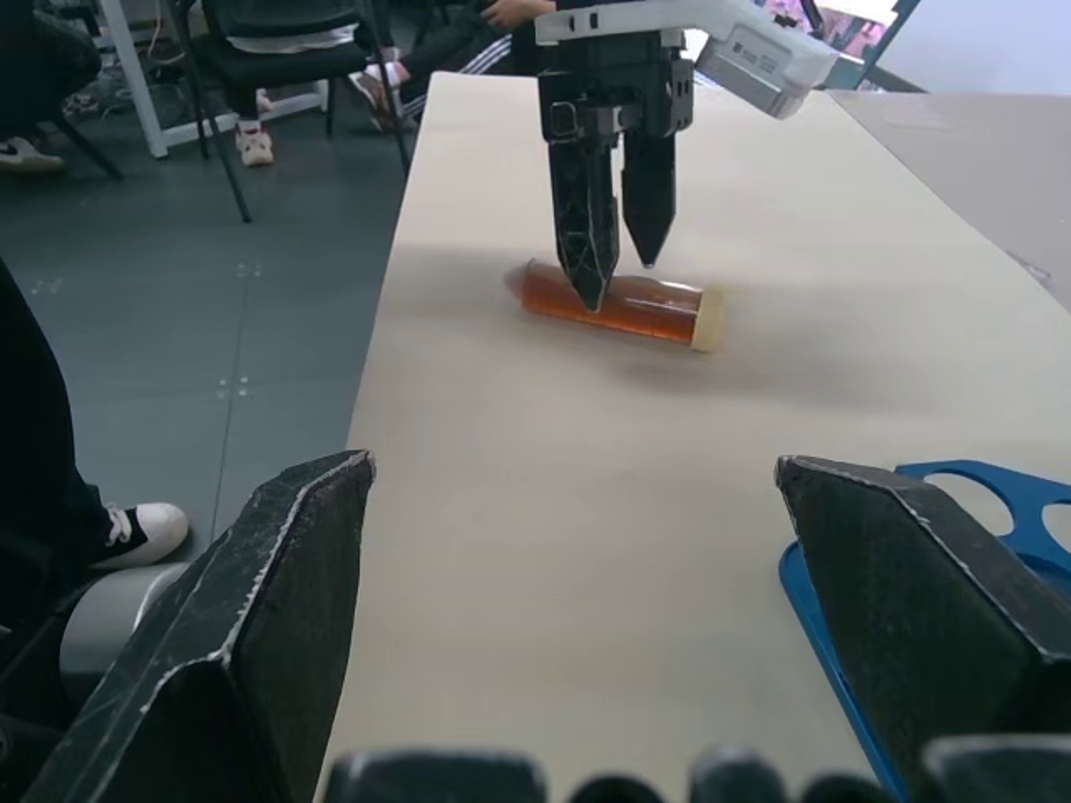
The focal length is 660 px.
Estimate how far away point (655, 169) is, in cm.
31.2
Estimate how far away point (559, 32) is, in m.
0.255
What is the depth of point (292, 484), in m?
0.077
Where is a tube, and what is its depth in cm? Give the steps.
Pixel: (663, 311)
Opposite edges: (511, 289), (722, 322)
Apparent size = √((722 - 511)² + (322 - 289)²) = 214 px
True size ≈ 10.2 cm
Distance from the camera = focal length × true size / apparent size = 660 × 10.2 / 214 = 31.5 cm
